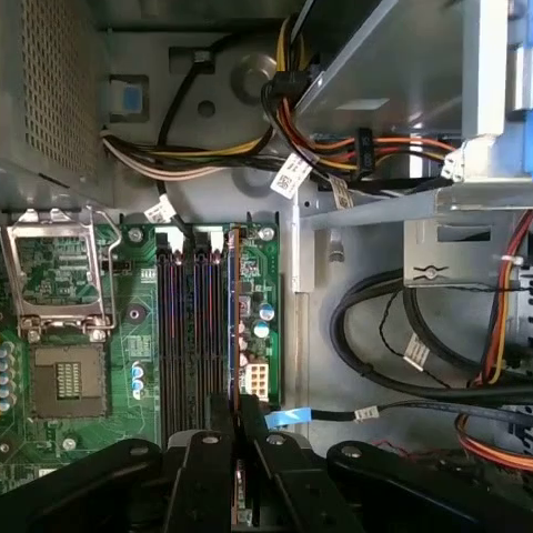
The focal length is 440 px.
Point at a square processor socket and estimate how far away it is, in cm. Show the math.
Location: (68, 372)
Edges: (33, 383), (106, 380)
Apparent span = √((106 - 33)² + (383 - 380)²) = 73 px
Real span ≈ 4.1 cm
Distance = focal length × real span / apparent span = 440 × 4.1 / 73 = 24.7 cm
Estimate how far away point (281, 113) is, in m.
0.201
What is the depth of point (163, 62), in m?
0.246
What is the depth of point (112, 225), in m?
0.217
